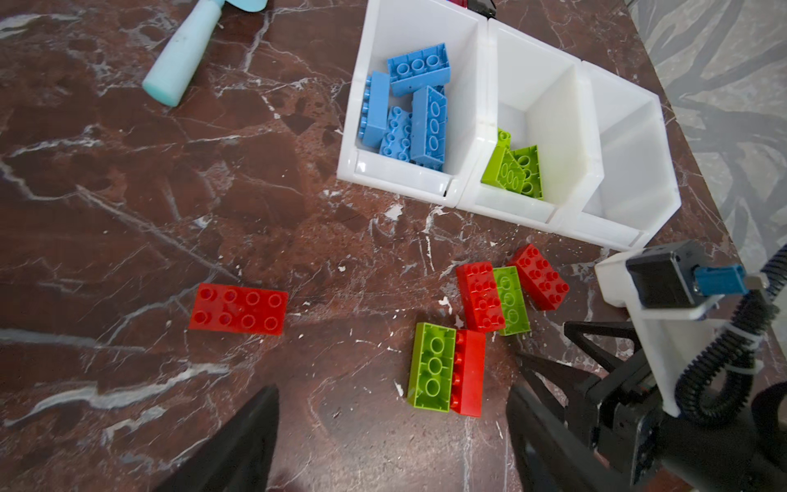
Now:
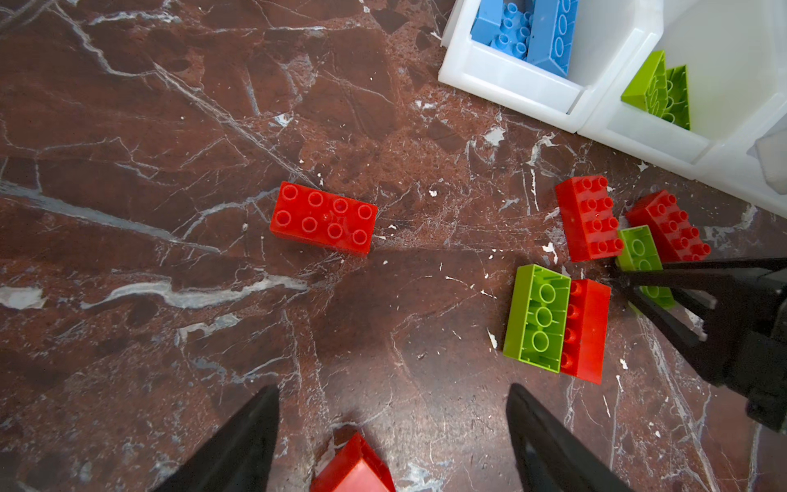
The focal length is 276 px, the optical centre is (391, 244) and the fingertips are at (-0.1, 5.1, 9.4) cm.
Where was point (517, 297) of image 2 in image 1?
[415, 351]
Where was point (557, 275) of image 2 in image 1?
[444, 328]
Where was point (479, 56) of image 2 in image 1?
[366, 160]
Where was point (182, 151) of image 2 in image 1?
[105, 262]
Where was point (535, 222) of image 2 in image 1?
[431, 281]
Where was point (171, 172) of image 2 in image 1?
[95, 284]
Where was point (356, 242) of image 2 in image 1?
[268, 328]
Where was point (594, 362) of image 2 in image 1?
[474, 399]
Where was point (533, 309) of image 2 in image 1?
[426, 360]
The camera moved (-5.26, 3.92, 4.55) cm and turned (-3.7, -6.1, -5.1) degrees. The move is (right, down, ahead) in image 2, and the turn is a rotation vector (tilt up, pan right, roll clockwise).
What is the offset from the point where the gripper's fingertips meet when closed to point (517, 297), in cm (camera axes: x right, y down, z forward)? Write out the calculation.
Match in image 1: (415, 351)
Lens distortion: small
Without the rotation = (415, 351) rotated by (3.7, 6.1, 5.1) degrees = (435, 335)
Disparity in x = 435 - 517 = -82 px
Pixels from centre = 435 - 391 = 44 px
Depth = (focal length × move right - pixels from centre × move ahead) / disparity = (276 × (-5.26) - 44 × 4.55) / (-82) = (-1451.76 - 200.2) / (-82) = -1651.96 / (-82) = 20.1 cm
Right of the camera ≈ 9.2 cm
Down from the camera ≈ 3.6 cm
Offset = (right, down, depth) - fingertips = (9.2, 3.6, 20.1) - (-0.1, 5.1, 9.4) = (9.3, -1.5, 10.7) cm
Would the fingertips close on that exact spot? no
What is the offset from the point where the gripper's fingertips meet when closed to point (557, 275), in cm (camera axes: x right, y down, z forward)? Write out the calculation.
Match in image 1: (444, 328)
Lens distortion: small
Without the rotation = (444, 328) rotated by (3.7, 6.1, 5.1) degrees = (467, 316)
Disparity in x = 467 - 557 = -90 px
Pixels from centre = 467 - 391 = 76 px
Depth = (focal length × move right - pixels from centre × move ahead) / disparity = (276 × (-5.26) - 76 × 4.55) / (-90) = (-1451.76 - 345.8) / (-90) = -1797.56 / (-90) = 20.0 cm
Right of the camera = (x - centre x) × depth / focal length = (557 - 391) × 20.0 / 276 = 12.0 cm
Down from the camera = (y - centre y) × depth / focal length = (275 - 244) × 20.0 / 276 = 2.2 cm
Offset = (right, down, depth) - fingertips = (12.0, 2.2, 20.0) - (-0.1, 5.1, 9.4) = (12.1, -2.9, 10.6) cm
Would the fingertips close on that exact spot? no
